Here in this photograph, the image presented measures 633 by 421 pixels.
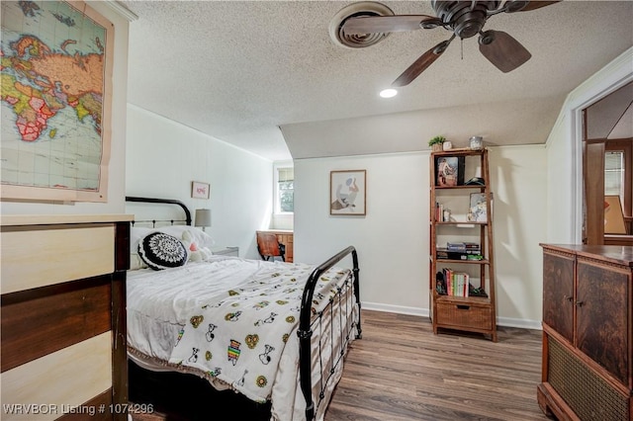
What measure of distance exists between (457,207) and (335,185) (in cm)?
160

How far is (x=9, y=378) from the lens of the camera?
1.91 feet

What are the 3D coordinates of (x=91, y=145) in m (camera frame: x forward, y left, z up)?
(1.33, 1.12, 0.32)

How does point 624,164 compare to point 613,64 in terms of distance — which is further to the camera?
point 624,164

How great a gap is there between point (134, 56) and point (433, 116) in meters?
2.82

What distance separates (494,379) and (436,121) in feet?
8.30

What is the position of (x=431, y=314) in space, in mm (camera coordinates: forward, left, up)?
(3281, -1412, -1278)

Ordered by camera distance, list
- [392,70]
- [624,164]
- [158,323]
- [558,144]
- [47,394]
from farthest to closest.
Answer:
[624,164] → [558,144] → [392,70] → [158,323] → [47,394]

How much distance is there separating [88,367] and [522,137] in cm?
399

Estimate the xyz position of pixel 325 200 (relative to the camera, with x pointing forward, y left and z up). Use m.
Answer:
(3.92, -0.14, 0.15)

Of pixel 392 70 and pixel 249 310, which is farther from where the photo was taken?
pixel 392 70

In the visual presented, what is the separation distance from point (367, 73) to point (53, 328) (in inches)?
89.5

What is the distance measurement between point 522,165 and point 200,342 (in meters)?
3.72

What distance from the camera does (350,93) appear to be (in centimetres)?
250

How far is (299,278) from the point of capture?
235 centimetres

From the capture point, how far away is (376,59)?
1.93 meters

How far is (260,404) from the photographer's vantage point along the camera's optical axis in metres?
1.41

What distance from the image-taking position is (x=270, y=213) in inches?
237

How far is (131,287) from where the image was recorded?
1.97 metres

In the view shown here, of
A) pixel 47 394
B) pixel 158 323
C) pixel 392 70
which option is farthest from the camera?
pixel 392 70

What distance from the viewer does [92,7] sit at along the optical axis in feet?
4.47

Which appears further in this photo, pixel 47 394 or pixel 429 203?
pixel 429 203

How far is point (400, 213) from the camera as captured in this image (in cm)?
358
